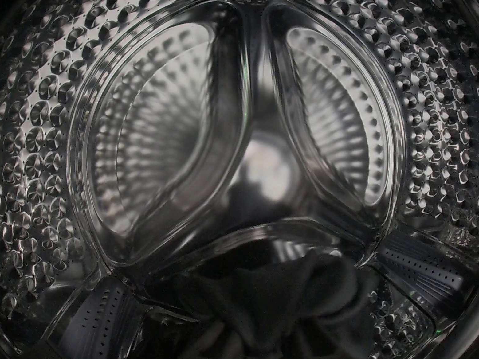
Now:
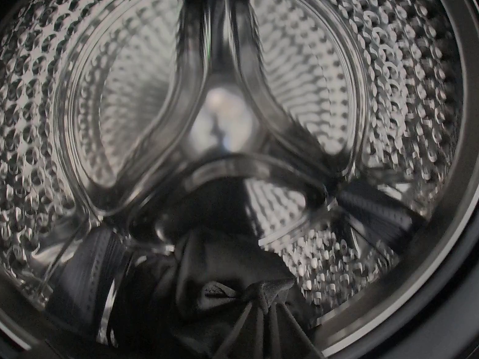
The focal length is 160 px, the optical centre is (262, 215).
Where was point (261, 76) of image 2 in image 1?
[304, 123]
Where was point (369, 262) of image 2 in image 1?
[413, 323]
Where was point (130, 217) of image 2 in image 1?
[147, 270]
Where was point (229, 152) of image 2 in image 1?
[265, 210]
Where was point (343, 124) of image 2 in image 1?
[378, 172]
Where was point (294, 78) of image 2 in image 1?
[335, 126]
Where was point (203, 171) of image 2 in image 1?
[238, 233]
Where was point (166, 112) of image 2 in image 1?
[196, 160]
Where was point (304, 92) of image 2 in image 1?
[344, 141]
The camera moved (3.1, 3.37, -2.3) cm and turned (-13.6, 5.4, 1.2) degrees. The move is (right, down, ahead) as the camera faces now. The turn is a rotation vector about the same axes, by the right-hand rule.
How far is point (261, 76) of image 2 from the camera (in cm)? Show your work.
Same point in image 1: (304, 123)
Lens distortion: too large to triangulate
Depth by eye ~ 15.5 cm
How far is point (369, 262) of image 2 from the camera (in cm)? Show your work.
Same point in image 1: (413, 323)
Lens distortion: too large to triangulate
Depth by eye ~ 21.0 cm
